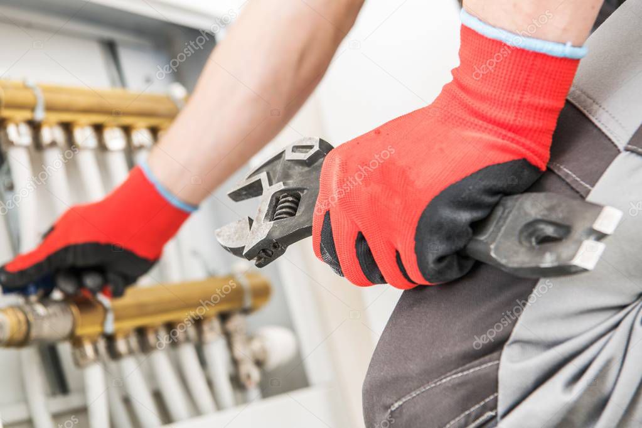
* **the blue glove cuff at <523, 39> real-world length:** 8.2 cm.
* **real distance the second red work glove at <440, 168> to the large metal wrench at <495, 237>:** 5.7 cm.
